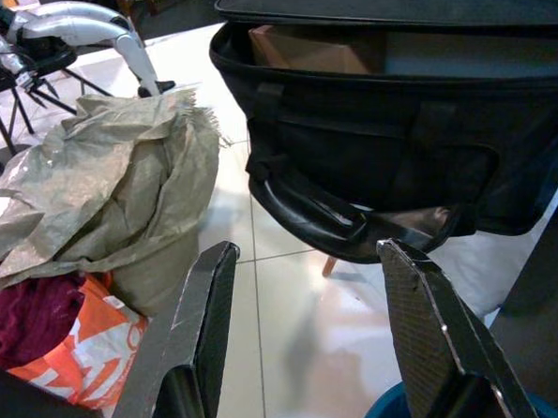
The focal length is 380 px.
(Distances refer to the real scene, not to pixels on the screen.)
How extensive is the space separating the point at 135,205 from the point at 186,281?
2.502 feet

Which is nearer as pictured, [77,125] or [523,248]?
[523,248]

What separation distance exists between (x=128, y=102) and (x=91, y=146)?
0.539 feet

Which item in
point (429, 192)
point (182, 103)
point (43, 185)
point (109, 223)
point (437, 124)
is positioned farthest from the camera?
point (182, 103)

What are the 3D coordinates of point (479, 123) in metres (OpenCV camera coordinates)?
(0.210, -0.090, 0.402)

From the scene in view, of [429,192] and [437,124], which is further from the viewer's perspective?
[429,192]

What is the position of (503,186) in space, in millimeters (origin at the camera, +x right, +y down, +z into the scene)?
(262, -27, 450)

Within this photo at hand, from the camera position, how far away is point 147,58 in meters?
1.559

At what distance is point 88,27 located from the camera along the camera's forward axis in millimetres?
1431

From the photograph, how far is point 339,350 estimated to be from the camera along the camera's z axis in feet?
2.829

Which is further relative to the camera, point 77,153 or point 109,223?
point 77,153

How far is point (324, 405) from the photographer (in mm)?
797

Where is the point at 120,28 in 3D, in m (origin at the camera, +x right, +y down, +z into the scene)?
(-0.598, -0.682, 1.470)

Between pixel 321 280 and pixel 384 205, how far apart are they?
484 mm

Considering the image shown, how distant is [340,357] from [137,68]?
4.344 feet

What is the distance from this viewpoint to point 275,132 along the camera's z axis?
54.3 centimetres

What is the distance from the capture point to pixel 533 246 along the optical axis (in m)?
0.520

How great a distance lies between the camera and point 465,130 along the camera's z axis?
41.3 centimetres

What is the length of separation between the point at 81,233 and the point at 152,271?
0.775 ft

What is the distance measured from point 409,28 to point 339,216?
0.852 feet

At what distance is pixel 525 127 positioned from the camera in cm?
39.2

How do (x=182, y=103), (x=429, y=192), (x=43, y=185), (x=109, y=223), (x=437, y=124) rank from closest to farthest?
(x=437, y=124) < (x=429, y=192) < (x=109, y=223) < (x=43, y=185) < (x=182, y=103)

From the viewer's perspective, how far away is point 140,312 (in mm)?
951
